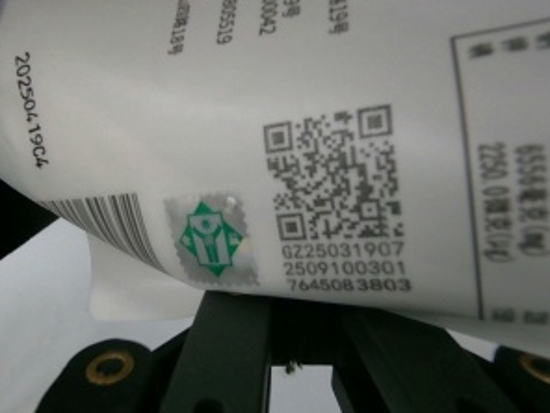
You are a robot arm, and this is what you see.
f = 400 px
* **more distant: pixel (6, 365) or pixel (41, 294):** pixel (41, 294)
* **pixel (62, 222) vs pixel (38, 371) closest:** pixel (38, 371)
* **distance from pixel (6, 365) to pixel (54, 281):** 6 cm
